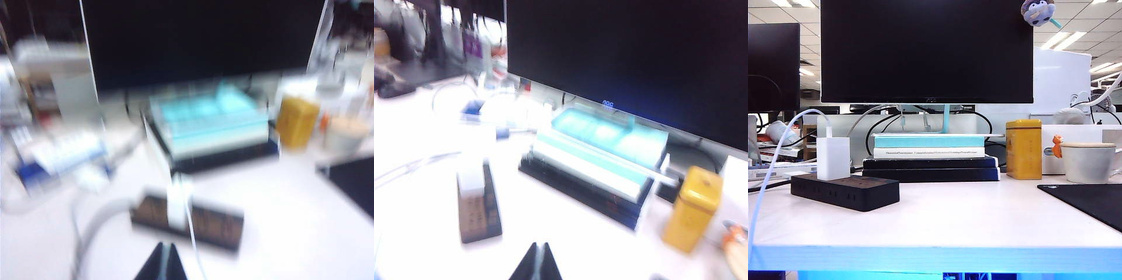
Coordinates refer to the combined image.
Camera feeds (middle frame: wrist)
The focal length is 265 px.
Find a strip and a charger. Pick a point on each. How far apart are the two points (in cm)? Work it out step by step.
Strip: pixel (478, 210), depth: about 49.6 cm
Charger: pixel (471, 175), depth: about 49.2 cm
Difference across the image: about 6.7 cm
Depth difference = 49.6 - 49.2 = 0.4 cm
Straight-line distance = sqrt(difference across the image^2 + depth difference^2) = sqrt(6.7^2 + 0.4^2) = 6.7 cm
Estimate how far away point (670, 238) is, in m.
0.48
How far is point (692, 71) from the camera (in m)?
0.43
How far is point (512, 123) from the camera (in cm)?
78.7
